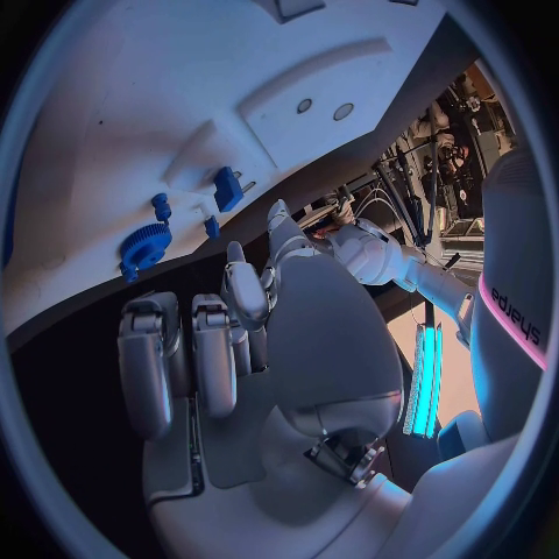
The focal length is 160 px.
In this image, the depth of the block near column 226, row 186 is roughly 112 mm.
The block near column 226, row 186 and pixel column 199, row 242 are 200 mm apart.
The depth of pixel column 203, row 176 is 107 mm.
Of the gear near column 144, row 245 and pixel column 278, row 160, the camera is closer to the gear near column 144, row 245.
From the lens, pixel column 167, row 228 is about 144 mm away.
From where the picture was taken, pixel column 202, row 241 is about 286 mm away.
